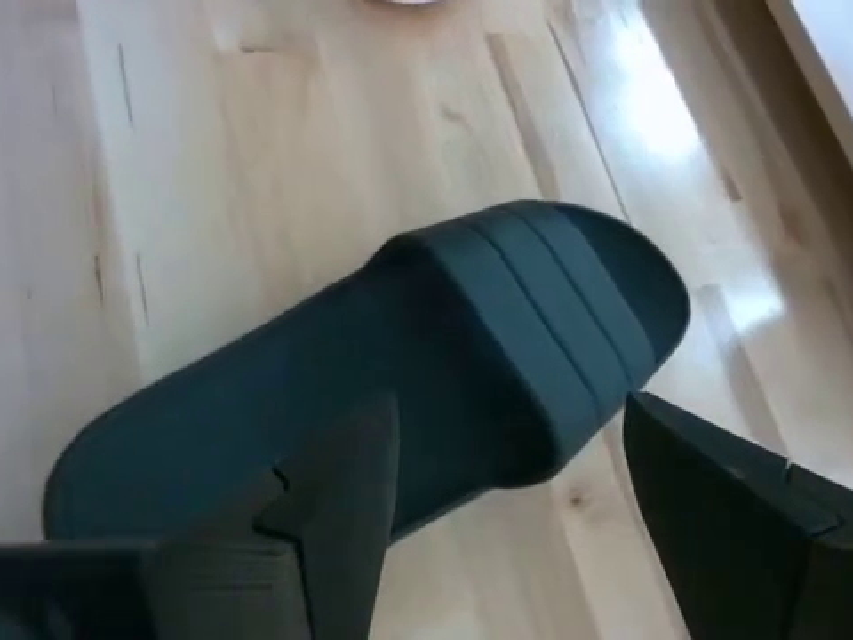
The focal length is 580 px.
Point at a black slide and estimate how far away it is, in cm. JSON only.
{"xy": [507, 319], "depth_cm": 17.7}
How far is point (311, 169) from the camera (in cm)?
23.7
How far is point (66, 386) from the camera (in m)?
0.18
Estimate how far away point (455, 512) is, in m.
0.22
